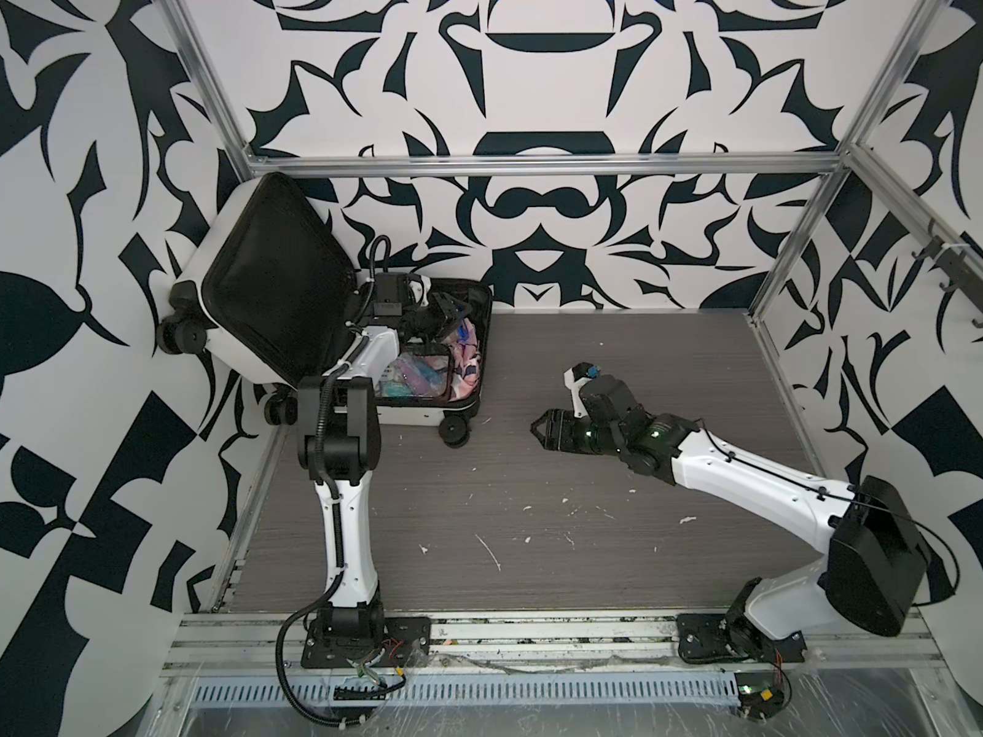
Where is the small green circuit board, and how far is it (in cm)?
(760, 694), 71.4 cm
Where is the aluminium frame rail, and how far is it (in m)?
(816, 163), 0.971 m
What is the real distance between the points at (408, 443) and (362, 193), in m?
0.558
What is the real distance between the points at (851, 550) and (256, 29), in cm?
110.1
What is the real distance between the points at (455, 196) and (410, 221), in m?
0.131
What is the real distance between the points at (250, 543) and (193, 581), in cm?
10.0
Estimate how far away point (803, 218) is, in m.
1.055
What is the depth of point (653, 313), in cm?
125.9
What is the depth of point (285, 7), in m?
0.766
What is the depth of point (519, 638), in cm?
76.8
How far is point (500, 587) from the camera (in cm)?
81.4
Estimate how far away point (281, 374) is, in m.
0.875
